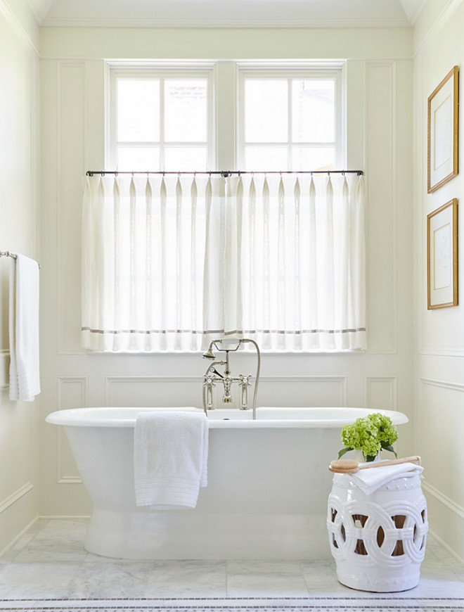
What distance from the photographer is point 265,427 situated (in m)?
2.79

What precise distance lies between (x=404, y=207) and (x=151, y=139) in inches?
60.7

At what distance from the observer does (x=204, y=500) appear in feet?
9.50

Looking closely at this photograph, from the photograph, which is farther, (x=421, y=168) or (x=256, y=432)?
(x=421, y=168)

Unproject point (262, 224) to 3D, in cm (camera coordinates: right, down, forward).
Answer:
(18, -47, 361)

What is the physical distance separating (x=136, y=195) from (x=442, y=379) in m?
1.95

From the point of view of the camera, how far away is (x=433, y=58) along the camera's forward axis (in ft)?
10.9

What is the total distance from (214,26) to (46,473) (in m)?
2.74

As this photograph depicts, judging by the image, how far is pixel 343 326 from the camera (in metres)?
3.55

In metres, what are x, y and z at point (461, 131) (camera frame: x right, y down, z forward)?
(1.06, -0.80, 2.90)

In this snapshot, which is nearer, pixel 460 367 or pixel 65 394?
pixel 460 367

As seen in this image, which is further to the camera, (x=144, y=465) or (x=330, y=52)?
(x=330, y=52)

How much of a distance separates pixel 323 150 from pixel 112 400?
6.32 feet

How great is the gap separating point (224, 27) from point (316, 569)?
2927mm

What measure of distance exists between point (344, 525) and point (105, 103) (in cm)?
264

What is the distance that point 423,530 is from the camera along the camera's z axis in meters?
2.54

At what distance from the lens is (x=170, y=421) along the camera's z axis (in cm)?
276

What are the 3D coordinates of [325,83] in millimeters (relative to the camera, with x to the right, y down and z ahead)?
(561, -1329, 3756)

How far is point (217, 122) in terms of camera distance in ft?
12.0

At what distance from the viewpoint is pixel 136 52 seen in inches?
143

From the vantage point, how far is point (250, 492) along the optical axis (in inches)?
113
